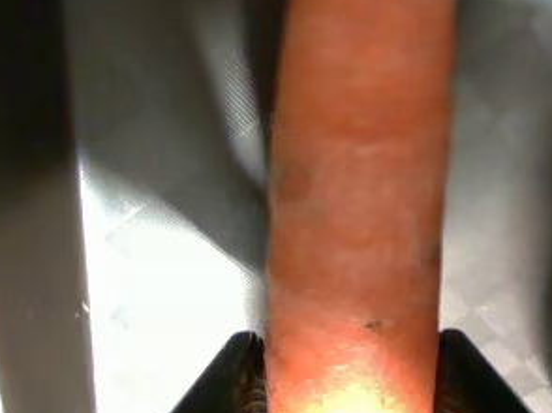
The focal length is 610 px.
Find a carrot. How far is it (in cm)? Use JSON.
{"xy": [359, 149], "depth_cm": 7.4}
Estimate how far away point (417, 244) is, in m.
0.078
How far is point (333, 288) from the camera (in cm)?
7.7
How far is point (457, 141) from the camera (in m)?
0.100
